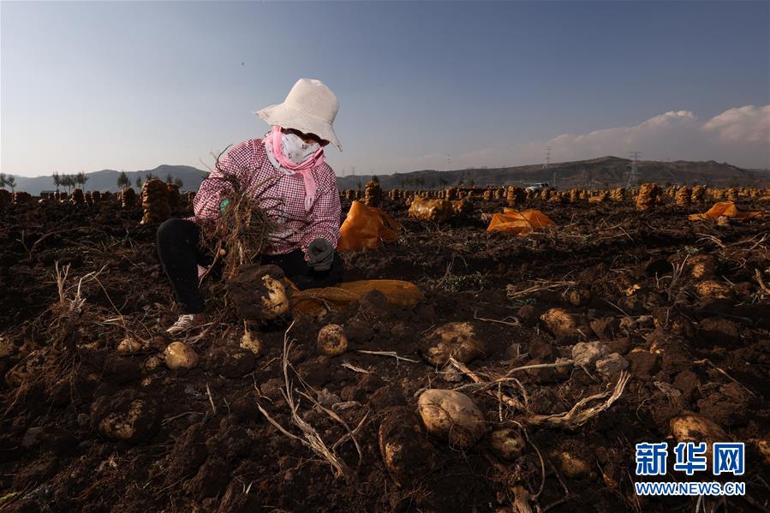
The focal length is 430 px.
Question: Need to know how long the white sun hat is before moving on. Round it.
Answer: Probably 0.3m.

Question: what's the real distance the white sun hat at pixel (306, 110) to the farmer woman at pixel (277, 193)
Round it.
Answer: 0.3m or so.

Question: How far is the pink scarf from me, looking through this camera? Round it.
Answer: Roughly 1.7m from the viewpoint.

